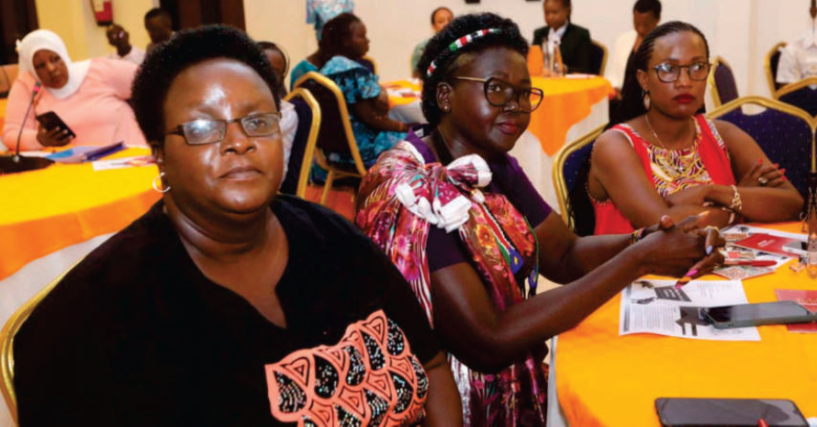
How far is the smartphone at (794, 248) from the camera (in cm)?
185.7
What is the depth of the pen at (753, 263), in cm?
177.1
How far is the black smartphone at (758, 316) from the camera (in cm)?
140.7
